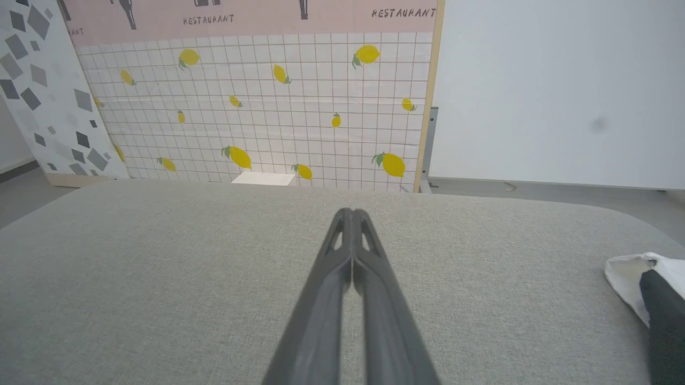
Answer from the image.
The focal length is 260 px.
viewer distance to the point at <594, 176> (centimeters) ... 100.9
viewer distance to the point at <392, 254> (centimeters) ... 30.6
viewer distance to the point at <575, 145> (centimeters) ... 96.7
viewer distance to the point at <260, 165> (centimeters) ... 104.3
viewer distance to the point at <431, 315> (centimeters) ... 23.6
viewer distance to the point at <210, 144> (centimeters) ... 103.4
